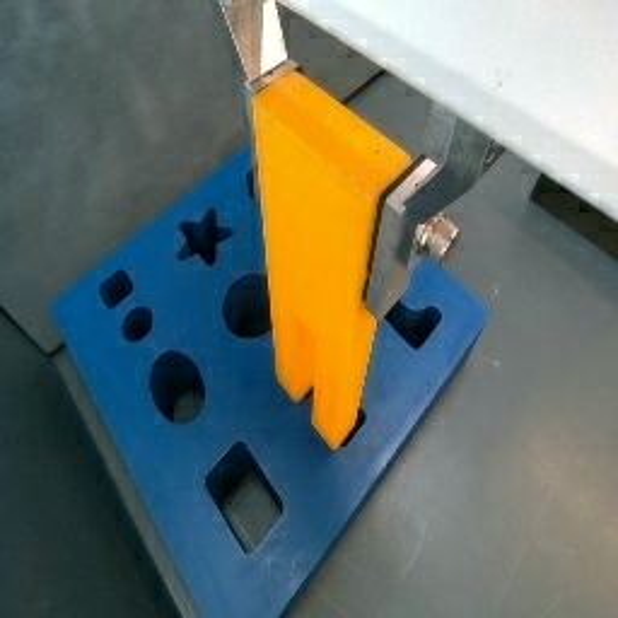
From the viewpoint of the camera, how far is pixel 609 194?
0.062m

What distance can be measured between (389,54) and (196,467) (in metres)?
0.202

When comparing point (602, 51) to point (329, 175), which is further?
point (329, 175)

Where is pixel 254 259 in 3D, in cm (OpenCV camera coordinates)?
(-3.6, -3.0, 29.0)

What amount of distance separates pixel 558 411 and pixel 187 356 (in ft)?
0.906

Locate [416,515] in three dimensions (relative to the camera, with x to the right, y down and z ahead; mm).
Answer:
(78, 104, 257)

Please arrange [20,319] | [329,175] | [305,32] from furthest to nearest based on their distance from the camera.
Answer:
[305,32] > [20,319] > [329,175]

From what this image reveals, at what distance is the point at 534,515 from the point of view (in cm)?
25.4

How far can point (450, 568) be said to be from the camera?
242mm

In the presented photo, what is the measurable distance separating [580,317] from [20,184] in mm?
468

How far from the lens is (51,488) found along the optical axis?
0.222m

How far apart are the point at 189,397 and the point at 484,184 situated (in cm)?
32.5

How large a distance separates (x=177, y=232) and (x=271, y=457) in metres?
0.159

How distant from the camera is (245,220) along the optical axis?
30.6 centimetres

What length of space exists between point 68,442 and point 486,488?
29.5 centimetres

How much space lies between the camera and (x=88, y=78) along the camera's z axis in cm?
31.6

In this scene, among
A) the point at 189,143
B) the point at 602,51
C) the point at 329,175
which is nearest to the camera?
the point at 602,51

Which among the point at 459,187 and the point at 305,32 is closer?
the point at 459,187

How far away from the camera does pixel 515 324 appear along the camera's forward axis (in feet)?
1.037

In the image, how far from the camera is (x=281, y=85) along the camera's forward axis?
0.132 meters

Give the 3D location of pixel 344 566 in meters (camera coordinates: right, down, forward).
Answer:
(0.028, 0.125, 0.246)

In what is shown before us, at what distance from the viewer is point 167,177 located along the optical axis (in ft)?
1.165
